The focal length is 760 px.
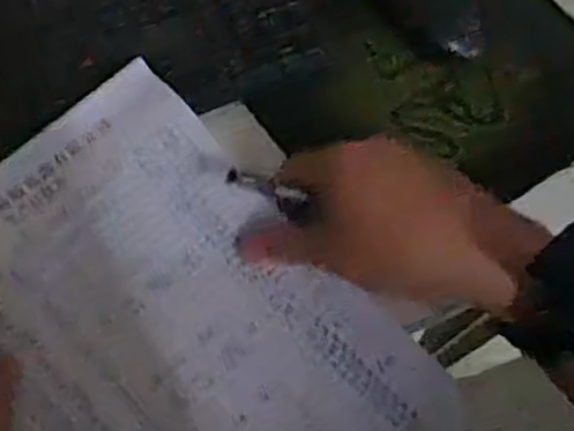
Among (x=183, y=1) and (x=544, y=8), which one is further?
(x=544, y=8)

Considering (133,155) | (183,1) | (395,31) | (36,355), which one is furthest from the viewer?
(395,31)

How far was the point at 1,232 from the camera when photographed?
1.400ft

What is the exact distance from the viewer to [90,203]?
44.3cm

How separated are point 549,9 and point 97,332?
15.89 inches

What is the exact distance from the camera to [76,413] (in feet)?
1.308

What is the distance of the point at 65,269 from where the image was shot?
0.429 m

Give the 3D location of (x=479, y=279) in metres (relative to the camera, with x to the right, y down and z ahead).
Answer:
(0.087, 0.031, 0.379)

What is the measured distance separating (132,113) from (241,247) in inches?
4.20

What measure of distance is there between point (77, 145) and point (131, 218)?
5.7 cm

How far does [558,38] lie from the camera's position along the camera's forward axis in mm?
592

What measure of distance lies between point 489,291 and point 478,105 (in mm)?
208

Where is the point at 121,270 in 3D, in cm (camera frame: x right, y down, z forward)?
(-9.8, 3.3, 43.5)

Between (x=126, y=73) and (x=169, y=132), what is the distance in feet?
0.158

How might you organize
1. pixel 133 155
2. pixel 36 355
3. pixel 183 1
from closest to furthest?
1. pixel 36 355
2. pixel 133 155
3. pixel 183 1

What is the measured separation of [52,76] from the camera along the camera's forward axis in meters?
0.464

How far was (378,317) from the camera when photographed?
445mm

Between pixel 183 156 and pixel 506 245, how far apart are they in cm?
19.0

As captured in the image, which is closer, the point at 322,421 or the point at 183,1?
the point at 322,421

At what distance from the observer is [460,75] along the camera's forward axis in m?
0.554

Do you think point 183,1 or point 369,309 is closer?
point 369,309

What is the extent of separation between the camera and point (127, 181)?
17.72 inches

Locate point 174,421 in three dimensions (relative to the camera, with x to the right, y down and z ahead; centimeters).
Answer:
(-6.3, 11.3, 40.8)
